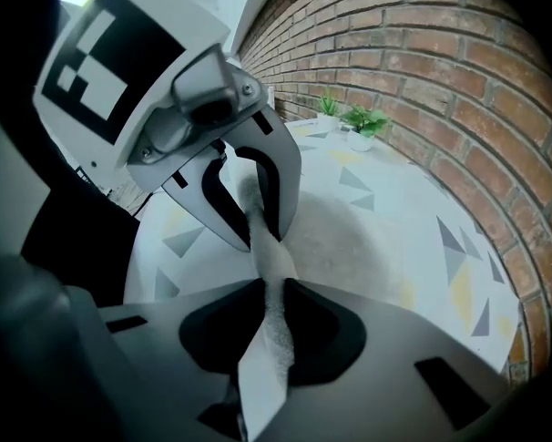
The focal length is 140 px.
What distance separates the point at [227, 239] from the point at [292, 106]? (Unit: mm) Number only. 844
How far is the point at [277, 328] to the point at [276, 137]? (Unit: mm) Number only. 140
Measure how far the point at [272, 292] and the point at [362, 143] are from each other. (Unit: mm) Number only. 320
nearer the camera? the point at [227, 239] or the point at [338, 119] point at [227, 239]
